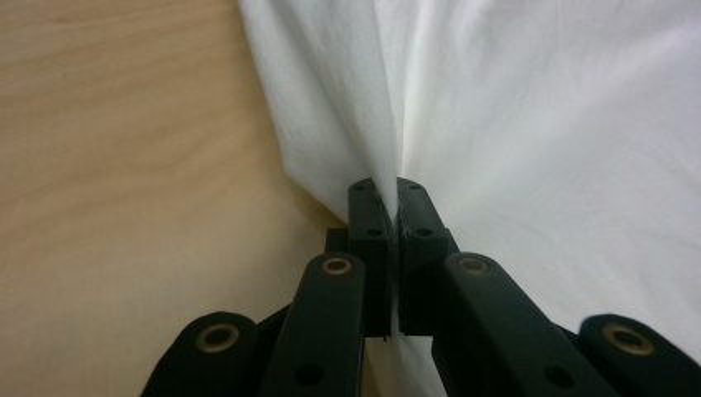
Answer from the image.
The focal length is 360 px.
white cloth in frame: Yes
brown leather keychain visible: No
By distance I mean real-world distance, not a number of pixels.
the point at column 131, row 95 ↔ the point at column 260, row 179 distance: 6.9 cm
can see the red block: No
